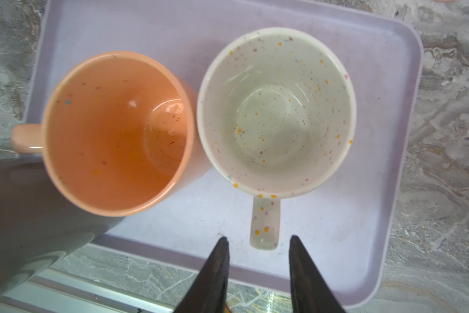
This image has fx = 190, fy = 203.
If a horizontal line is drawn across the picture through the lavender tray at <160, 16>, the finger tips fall below it.
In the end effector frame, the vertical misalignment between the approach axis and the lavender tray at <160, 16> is 106 millimeters up.
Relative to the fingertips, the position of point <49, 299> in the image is lower.
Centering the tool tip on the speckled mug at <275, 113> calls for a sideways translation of 18 millimeters to the right.
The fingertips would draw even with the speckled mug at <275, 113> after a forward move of 124 millimeters.
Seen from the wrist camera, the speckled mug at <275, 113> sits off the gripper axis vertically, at 22 millimeters up.
